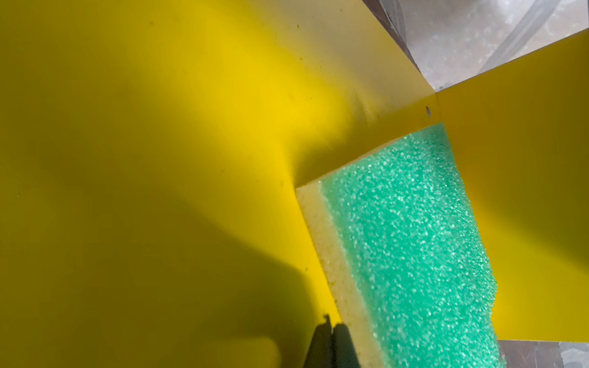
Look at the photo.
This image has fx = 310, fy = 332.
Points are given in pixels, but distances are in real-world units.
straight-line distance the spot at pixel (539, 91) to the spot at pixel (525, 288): 137 mm
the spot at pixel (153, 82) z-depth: 85 mm
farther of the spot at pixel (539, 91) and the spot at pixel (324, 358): the spot at pixel (539, 91)
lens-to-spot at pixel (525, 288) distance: 199 mm
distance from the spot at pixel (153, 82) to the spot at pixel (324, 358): 79 mm
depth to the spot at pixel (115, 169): 75 mm
